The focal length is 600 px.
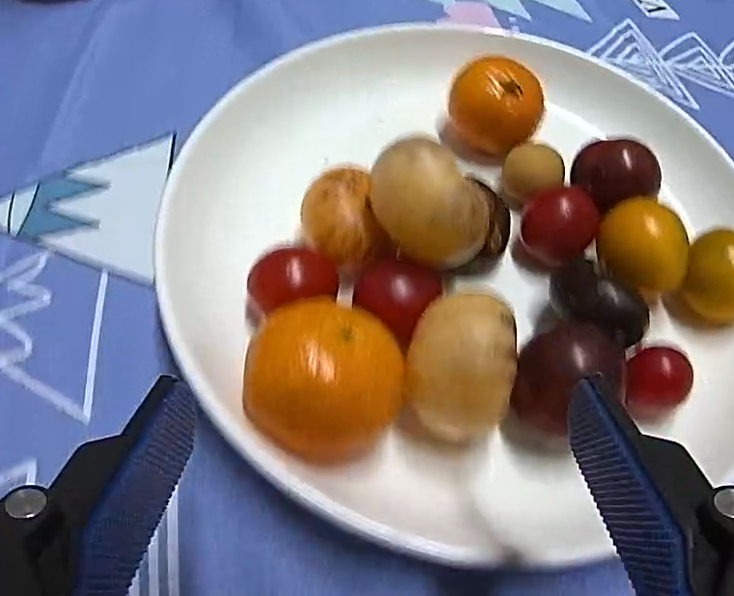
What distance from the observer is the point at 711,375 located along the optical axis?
20.8cm

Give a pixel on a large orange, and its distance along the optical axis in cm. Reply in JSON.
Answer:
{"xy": [324, 377], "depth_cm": 16.0}

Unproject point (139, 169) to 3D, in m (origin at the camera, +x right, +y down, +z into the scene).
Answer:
(-0.110, -0.059, 0.266)

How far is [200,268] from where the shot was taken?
209 millimetres

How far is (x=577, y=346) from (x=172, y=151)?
0.680 ft

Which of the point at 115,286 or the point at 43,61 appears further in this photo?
the point at 43,61

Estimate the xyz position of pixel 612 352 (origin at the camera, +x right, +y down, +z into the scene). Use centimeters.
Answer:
(7.7, 1.8, 17.5)

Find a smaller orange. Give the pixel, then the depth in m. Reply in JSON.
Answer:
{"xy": [494, 103], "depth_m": 0.248}

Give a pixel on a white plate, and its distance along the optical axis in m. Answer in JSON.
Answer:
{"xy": [227, 188], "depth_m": 0.234}

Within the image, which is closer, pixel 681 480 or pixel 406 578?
pixel 681 480

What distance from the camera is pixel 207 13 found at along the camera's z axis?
349mm

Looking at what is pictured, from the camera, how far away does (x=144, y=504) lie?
9.4 cm

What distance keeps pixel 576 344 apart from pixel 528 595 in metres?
0.084

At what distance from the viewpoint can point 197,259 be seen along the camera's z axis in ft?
0.683

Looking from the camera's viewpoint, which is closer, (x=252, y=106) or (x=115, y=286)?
(x=115, y=286)

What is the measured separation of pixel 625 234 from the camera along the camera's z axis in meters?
0.209

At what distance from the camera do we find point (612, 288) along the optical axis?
0.627ft

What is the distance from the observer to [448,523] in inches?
6.71

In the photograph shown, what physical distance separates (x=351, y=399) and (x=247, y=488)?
2.23 inches

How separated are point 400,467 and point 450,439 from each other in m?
0.020
